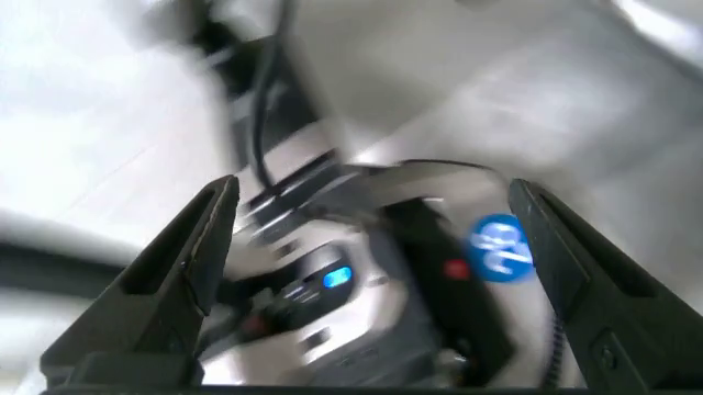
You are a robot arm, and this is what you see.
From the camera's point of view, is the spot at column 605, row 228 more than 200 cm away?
No

